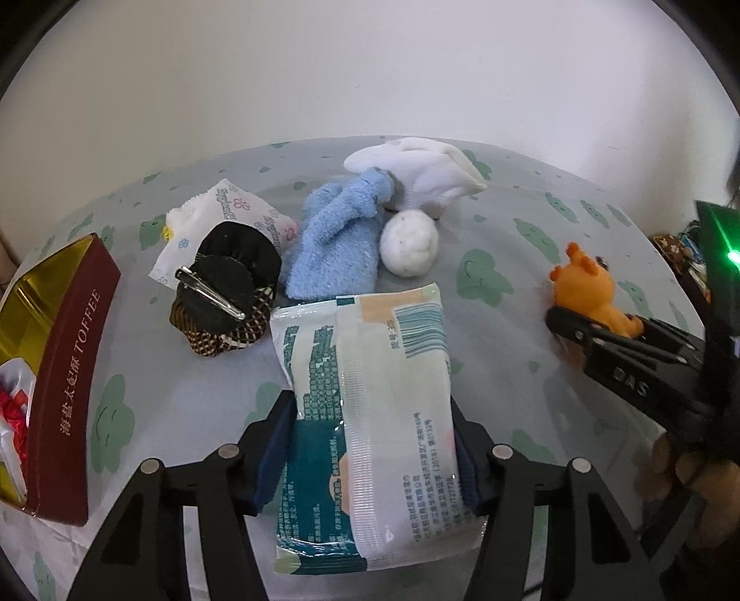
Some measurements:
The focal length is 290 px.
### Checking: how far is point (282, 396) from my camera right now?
Point (282, 396) sits about 10.7 cm away.

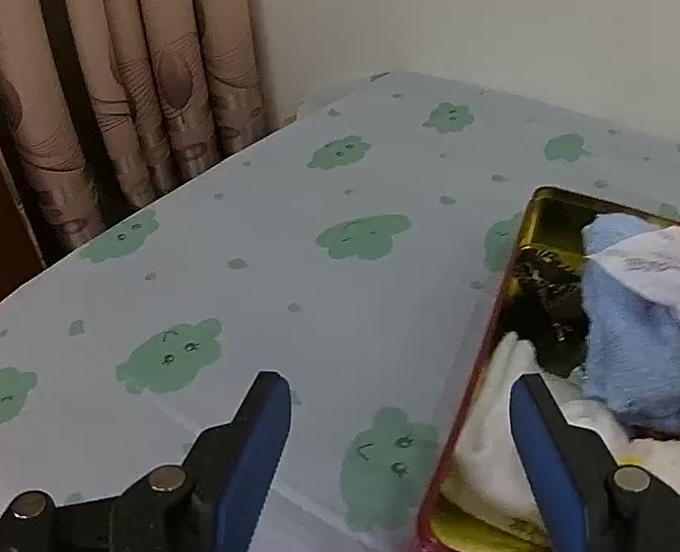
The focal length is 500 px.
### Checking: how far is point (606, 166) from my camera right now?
Point (606, 166) sits about 39.5 cm away.

